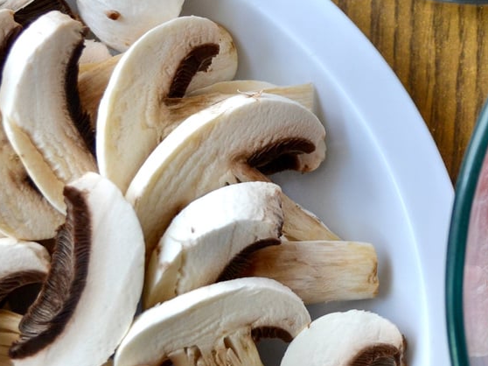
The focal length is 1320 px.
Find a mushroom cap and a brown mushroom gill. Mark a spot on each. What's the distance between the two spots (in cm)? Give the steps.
Mushroom cap: at (83, 288), depth ~ 29.8 cm
Brown mushroom gill: at (58, 281), depth ~ 30.0 cm
Difference in the image plane ~ 0.6 cm
Depth difference = 30.0 - 29.8 = 0.2 cm
Straight-line distance = sqrt(difference in the image plane**2 + depth difference**2) = sqrt(0.6**2 + 0.2**2) = 0.6 cm
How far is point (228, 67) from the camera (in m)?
0.329
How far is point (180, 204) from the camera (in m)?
0.312
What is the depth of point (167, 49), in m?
0.314
